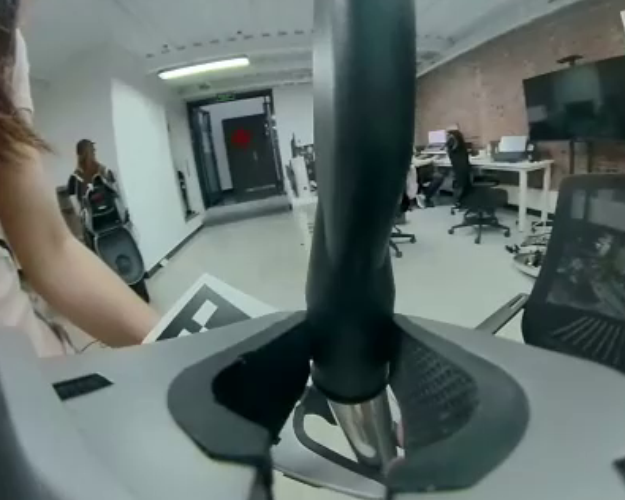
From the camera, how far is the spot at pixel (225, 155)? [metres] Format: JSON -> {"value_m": 5.17}
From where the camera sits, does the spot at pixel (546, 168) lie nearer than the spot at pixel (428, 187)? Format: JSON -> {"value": true}
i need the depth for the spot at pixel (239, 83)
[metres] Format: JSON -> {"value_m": 4.06}
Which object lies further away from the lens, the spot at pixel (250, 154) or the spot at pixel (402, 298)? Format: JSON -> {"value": "spot at pixel (250, 154)"}
